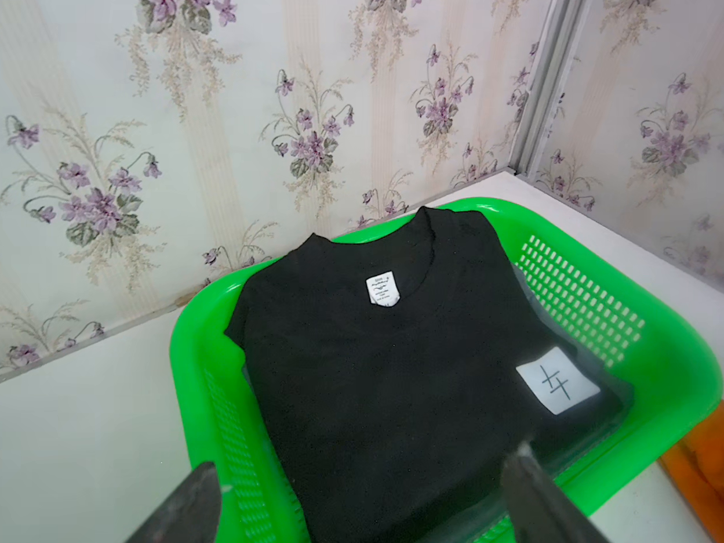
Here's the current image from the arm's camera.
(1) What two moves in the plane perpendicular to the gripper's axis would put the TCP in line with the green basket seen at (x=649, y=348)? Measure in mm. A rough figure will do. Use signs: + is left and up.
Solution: [-239, -126]
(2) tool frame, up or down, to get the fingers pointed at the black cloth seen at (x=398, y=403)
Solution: down
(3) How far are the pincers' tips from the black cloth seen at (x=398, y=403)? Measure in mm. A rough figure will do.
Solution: 226
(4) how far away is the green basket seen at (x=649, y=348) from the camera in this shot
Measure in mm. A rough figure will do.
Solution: 329
